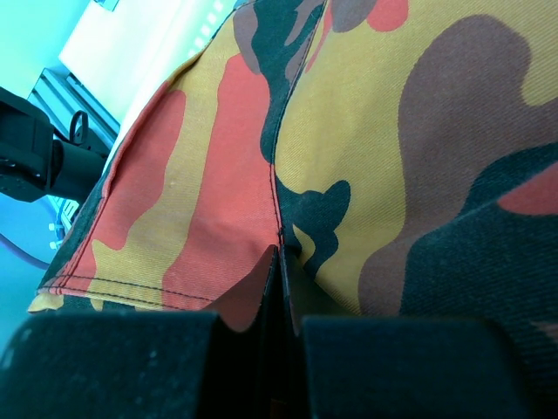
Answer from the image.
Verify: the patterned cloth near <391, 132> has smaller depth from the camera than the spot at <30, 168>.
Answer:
yes
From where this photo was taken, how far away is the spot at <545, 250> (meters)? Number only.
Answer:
0.070
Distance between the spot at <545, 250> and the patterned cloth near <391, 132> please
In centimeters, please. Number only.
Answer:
5.5
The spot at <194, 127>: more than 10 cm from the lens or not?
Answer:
yes
